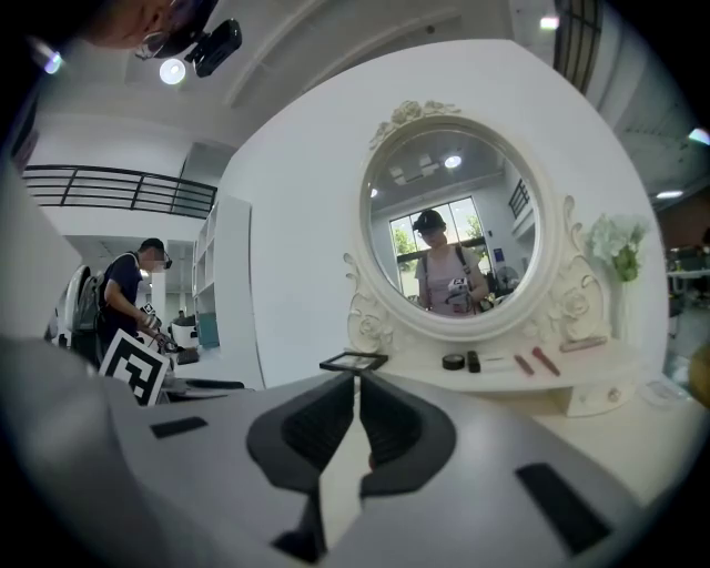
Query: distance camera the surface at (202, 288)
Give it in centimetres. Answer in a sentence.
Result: Looking through the camera, the surface at (202, 288) is about 107.9 cm away.
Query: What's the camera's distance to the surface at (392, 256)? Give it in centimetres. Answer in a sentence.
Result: In camera coordinates, the surface at (392, 256) has a depth of 45.7 cm.
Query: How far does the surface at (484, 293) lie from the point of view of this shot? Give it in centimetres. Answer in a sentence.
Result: The surface at (484, 293) appears at a camera distance of 32.8 cm.
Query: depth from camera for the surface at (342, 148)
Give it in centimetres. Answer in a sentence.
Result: The range from the camera to the surface at (342, 148) is 57.3 cm.
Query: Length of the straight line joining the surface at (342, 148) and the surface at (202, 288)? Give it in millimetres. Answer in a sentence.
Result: The estimated distance from the surface at (202, 288) to the surface at (342, 148) is 1426 mm.
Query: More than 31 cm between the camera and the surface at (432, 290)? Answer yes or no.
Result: yes
